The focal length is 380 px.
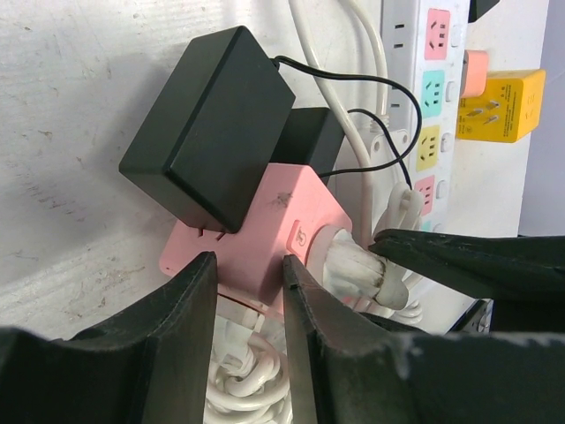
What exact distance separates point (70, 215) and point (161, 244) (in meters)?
0.05

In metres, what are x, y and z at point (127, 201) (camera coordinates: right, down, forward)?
(-0.076, -0.005, 0.183)

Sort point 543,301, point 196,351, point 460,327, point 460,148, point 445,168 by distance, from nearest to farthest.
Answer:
point 196,351 → point 543,301 → point 445,168 → point 460,148 → point 460,327

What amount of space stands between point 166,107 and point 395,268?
4.42 inches

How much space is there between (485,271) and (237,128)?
4.34 inches

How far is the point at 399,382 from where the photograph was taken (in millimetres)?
32

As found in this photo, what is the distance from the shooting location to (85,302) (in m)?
0.18

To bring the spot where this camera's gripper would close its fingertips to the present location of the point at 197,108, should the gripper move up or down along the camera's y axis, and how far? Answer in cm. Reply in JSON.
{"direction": "up", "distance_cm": 5.5}

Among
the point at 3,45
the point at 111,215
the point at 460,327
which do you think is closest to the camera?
the point at 3,45

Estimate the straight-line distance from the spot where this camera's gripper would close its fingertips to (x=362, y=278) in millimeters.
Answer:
47

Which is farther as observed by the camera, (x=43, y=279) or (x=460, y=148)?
(x=460, y=148)

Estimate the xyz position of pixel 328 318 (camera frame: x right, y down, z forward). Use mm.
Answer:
(10, 23, 84)

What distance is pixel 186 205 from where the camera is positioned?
14.1 centimetres

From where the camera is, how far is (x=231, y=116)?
0.14 meters

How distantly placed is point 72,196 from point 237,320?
0.09 meters

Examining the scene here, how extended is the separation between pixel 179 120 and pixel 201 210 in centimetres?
3.3

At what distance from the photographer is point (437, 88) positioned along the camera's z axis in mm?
308

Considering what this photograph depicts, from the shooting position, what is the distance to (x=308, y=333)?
75mm

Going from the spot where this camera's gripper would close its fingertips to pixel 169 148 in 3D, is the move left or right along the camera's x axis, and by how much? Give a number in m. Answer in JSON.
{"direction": "left", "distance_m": 0.025}

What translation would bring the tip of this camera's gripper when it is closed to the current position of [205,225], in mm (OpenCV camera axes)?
(-18, -13, 7)

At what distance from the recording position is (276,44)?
0.736ft

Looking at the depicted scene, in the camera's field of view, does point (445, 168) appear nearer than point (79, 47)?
No

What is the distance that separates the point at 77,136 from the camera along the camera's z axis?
0.16 m

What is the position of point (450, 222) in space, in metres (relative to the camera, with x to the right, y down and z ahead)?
(0.195, 0.012, 0.455)

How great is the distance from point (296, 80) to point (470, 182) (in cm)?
31.9

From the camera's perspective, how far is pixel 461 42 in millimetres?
318

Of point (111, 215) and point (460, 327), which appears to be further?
point (460, 327)
